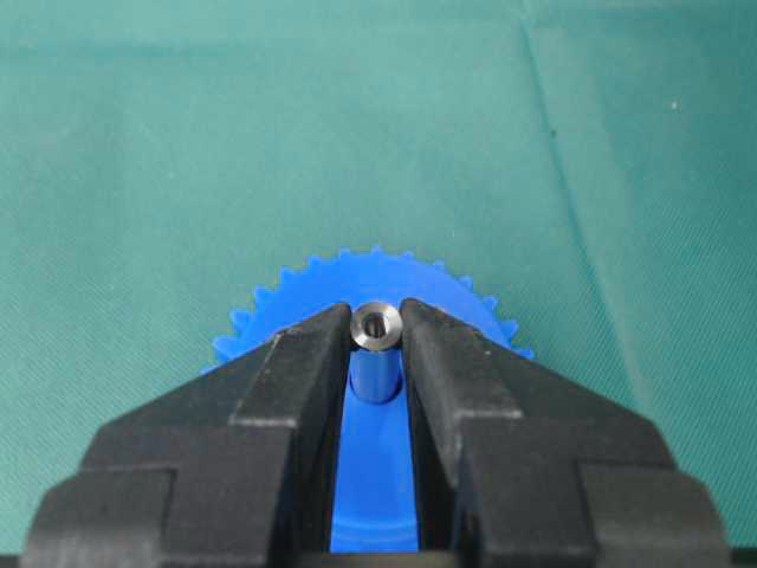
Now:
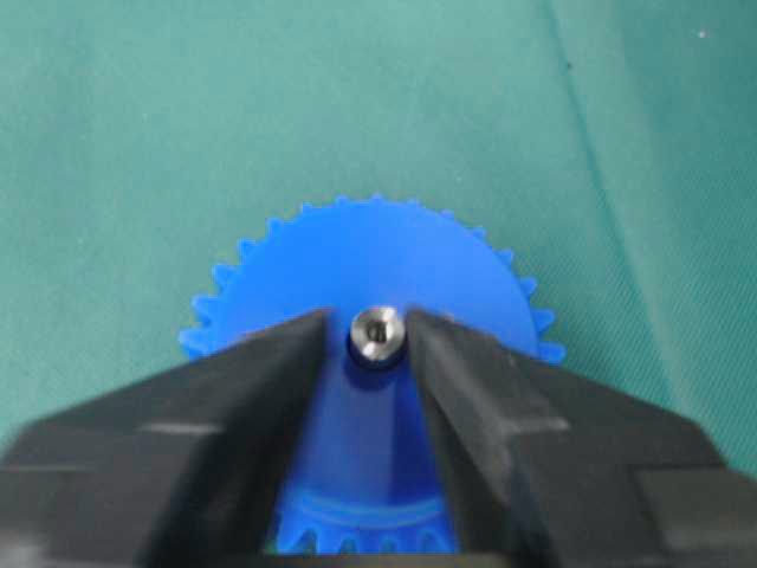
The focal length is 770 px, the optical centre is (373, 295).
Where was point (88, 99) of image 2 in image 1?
[120, 160]
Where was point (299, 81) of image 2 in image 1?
[310, 144]
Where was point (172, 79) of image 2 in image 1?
[195, 142]
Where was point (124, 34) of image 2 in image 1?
[154, 101]
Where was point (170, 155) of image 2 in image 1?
[194, 210]
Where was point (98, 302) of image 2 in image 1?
[127, 342]
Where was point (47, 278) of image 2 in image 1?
[82, 320]
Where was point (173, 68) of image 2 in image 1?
[197, 131]
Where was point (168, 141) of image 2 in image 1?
[192, 198]
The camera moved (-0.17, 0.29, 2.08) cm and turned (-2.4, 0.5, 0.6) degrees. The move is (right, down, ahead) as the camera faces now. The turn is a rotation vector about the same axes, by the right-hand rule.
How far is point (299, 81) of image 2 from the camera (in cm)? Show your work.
Same point in image 1: (310, 144)
Lens distortion: small
Without the rotation = (310, 144) rotated by (2.4, -0.5, -0.6) degrees = (301, 111)
Shift in y = 111 - 81 = 30 px
Pixels from centre = 111 - 295 = -184 px
Depth = (focal length × move down - pixels from centre × move ahead) / shift = (770 × 0.29 - (-184) × 2.08) / 30 = (223.3 - (-382.72)) / 30 = 606.02 / 30 = 20.2 cm
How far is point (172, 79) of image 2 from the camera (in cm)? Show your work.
Same point in image 1: (195, 142)
Lens distortion: small
Without the rotation = (195, 142) rotated by (2.4, -0.5, -0.6) degrees = (184, 110)
Shift in y = 110 - 79 = 31 px
Pixels from centre = 110 - 295 = -185 px
Depth = (focal length × move down - pixels from centre × move ahead) / shift = (770 × 0.29 - (-185) × 2.08) / 31 = (223.3 - (-384.8)) / 31 = 608.1 / 31 = 19.6 cm
